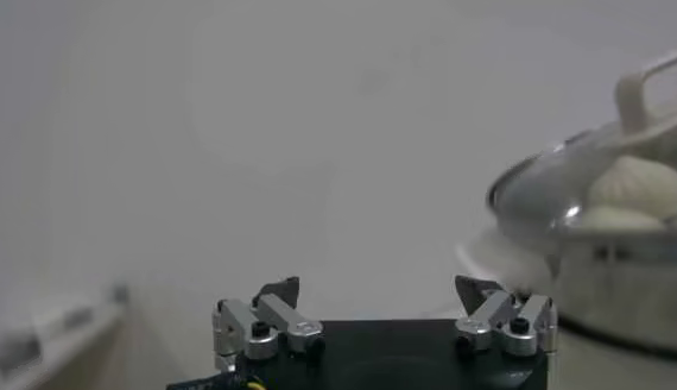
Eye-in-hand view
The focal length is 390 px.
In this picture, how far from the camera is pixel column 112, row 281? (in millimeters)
606 millimeters or so.
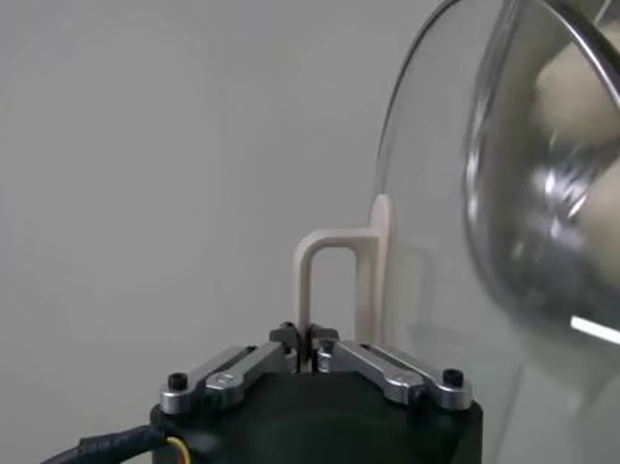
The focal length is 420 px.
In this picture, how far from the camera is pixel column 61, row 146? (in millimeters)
537 millimeters or so.
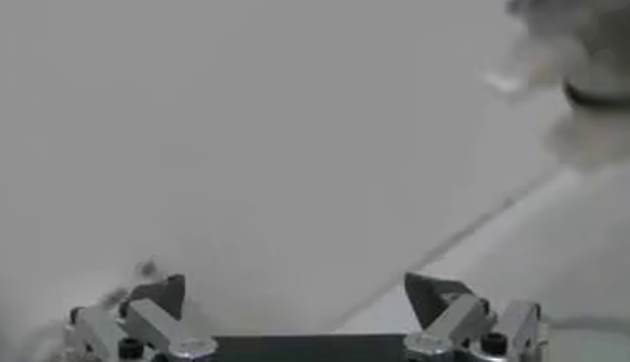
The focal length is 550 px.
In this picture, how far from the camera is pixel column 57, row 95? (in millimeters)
694 millimeters or so.
